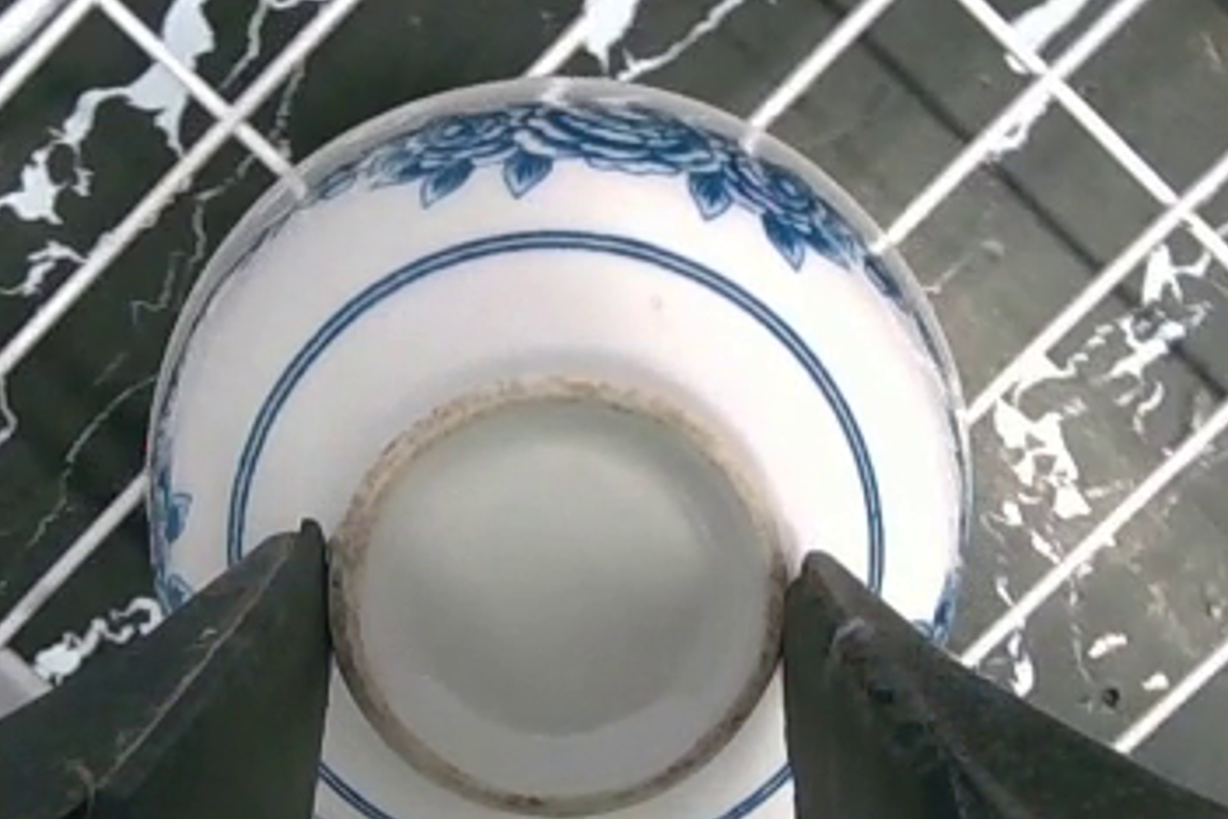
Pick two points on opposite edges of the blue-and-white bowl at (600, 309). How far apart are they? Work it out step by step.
Actual size ≈ 7.9 cm
Edges: (337, 639), (904, 272)
Size in the image = √((904 - 337)² + (639 - 272)²) = 675 px
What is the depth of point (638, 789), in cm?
14.5
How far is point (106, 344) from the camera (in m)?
0.243
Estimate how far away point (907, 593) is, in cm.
15.7
